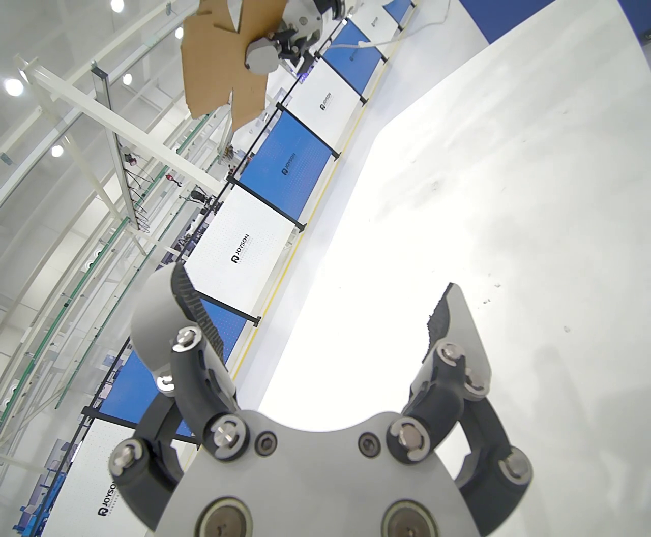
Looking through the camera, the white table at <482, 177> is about 35 centimeters away.
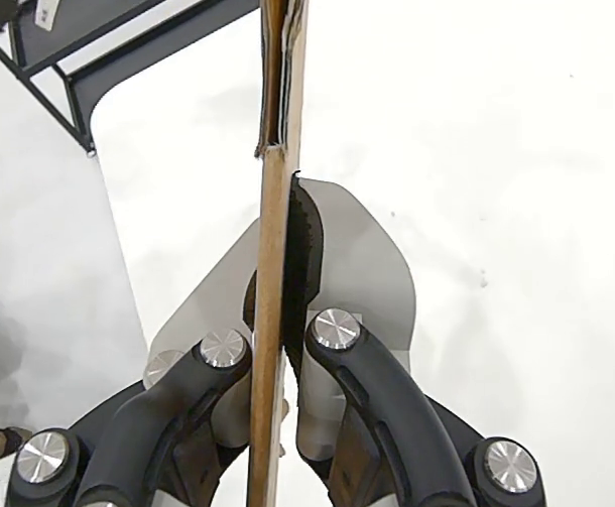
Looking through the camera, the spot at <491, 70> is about 41 centimeters away.
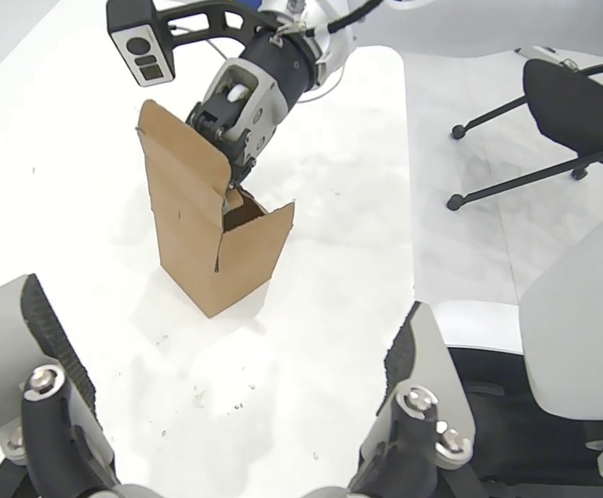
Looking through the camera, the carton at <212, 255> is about 24 centimeters away.
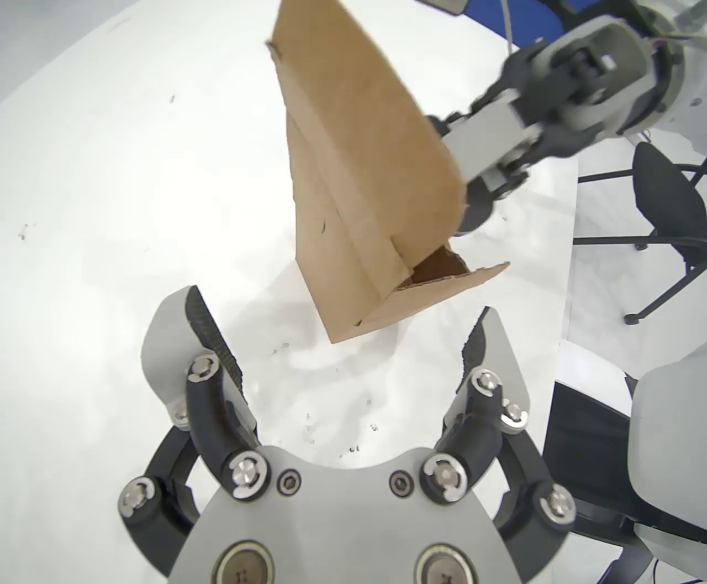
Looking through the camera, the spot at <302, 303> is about 21 centimeters away.
